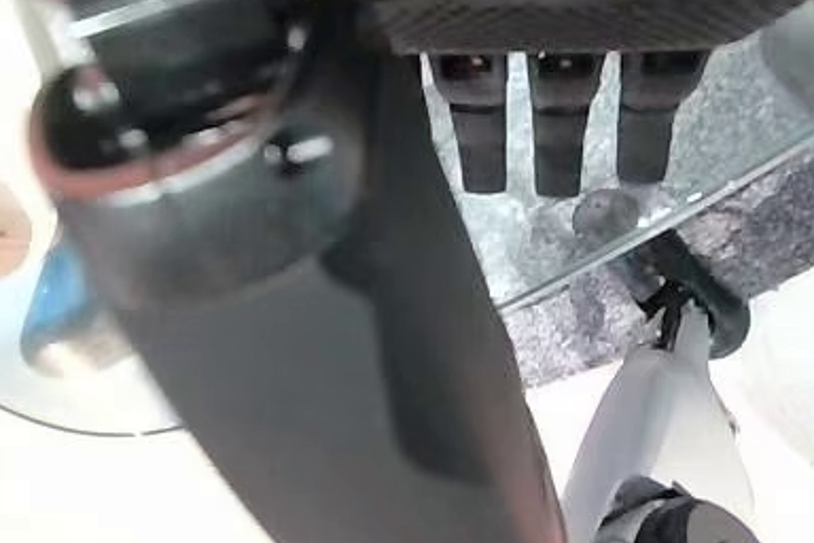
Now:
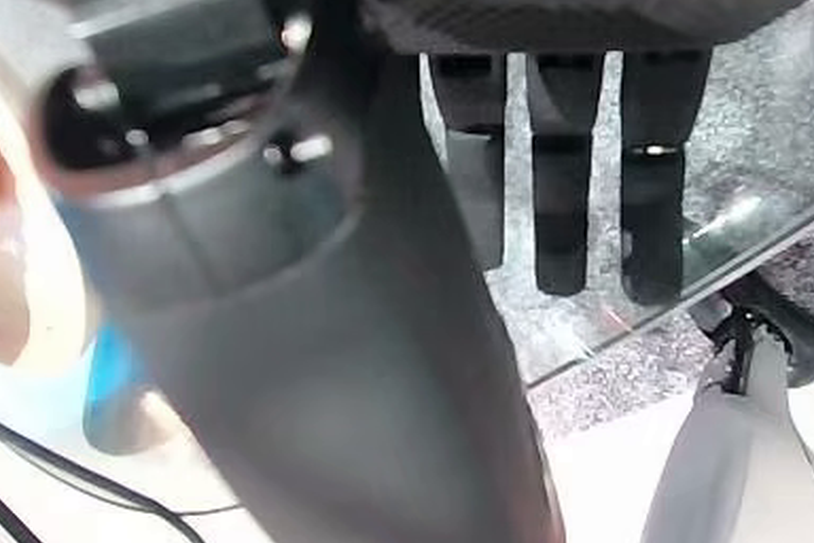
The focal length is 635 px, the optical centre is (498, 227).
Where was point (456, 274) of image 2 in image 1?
on the gripper
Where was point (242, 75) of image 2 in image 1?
on the gripper
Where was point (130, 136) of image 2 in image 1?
on the gripper
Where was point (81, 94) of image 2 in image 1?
on the gripper
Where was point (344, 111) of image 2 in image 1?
on the gripper
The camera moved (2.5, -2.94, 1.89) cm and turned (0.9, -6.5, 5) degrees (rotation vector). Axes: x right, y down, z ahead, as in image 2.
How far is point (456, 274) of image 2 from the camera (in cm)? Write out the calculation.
In image 1: it moves with the camera, so can't triangulate
Depth by eye ≈ 6.9 cm
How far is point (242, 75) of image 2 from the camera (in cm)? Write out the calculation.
In image 1: it moves with the camera, so can't triangulate
Depth by eye ≈ 5.3 cm
